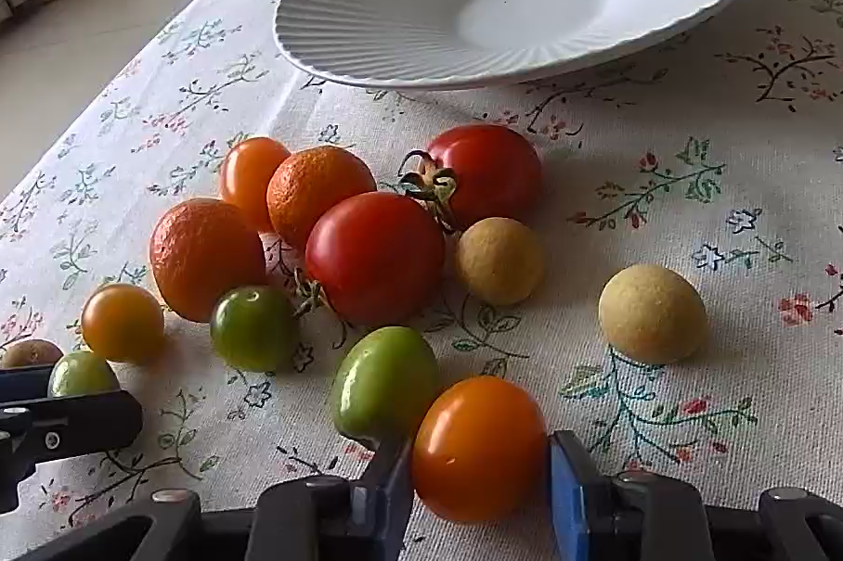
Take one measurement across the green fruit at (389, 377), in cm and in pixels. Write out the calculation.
Physical size ~ 3.2 cm
Edges: (350, 438), (418, 333)
Apparent size = sqrt((418 - 350)**2 + (438 - 333)**2) = 125 px
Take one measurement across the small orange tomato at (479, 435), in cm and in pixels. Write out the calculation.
Physical size ~ 3.4 cm
Edges: (471, 523), (485, 375)
Apparent size = sqrt((485 - 471)**2 + (523 - 375)**2) = 149 px
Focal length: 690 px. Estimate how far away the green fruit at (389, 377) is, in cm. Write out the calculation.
Depth = focal length * physical size / apparent size = 690 * 3.2 / 125 = 17.7 cm
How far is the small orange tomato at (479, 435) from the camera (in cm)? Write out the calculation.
Depth = focal length * physical size / apparent size = 690 * 3.4 / 149 = 15.7 cm
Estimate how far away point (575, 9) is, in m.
0.277
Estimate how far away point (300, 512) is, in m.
0.089
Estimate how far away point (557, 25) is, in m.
0.274
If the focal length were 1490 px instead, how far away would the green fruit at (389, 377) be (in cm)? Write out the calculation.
Depth = focal length * physical size / apparent size = 1490 * 3.2 / 125 = 38.1 cm
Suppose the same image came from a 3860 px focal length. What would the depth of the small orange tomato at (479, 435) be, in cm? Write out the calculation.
Depth = focal length * physical size / apparent size = 3860 * 3.4 / 149 = 88.1 cm
